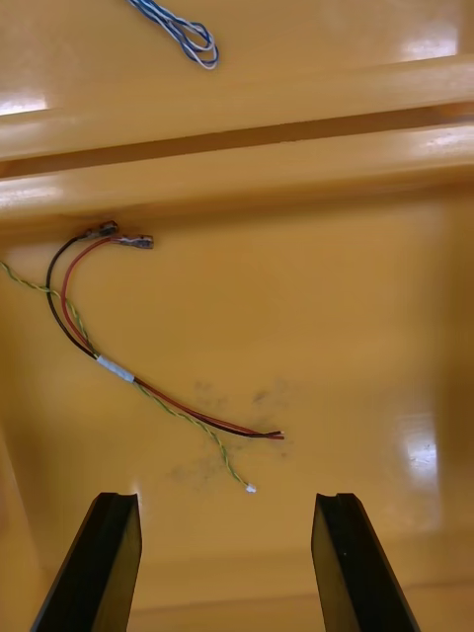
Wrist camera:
**Question:** The surface at (40, 524) is how far from the camera?
**Answer:** 25.2 centimeters

**Question:** How far away from the viewer does the surface at (56, 443) sit?
**Answer:** 23.7 centimeters

**Question:** What distance separates the surface at (58, 407) from the camera?
**Answer:** 23.1 centimeters

**Question:** Estimate how far from the lens the surface at (121, 435) is.
**Answer:** 23.6 centimeters

**Question:** Where along the depth axis is the surface at (319, 327), counting from the camera?
**Answer:** 22.0 centimeters

**Question:** What's the distance to the surface at (432, 119) from the camera position?
**Answer:** 13.9 centimeters

